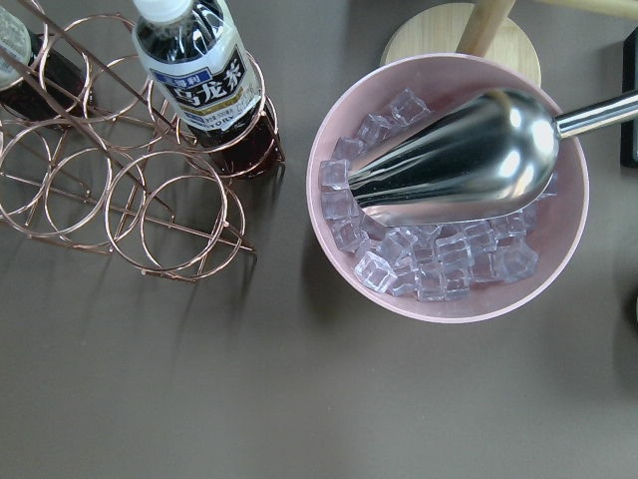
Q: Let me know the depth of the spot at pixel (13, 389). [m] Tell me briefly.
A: Roughly 0.418 meters.
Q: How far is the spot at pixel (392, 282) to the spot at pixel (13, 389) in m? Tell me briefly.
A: approx 0.356 meters
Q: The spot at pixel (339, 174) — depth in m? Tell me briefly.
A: 0.352 meters, roughly.
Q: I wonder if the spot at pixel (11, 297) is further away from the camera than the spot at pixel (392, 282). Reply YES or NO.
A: YES
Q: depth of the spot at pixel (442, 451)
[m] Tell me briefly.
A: 0.388 meters, roughly.
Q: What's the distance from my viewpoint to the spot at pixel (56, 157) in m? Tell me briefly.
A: 0.450 meters, roughly.
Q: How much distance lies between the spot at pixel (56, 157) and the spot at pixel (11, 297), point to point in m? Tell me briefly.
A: Somewhere around 0.140 meters.
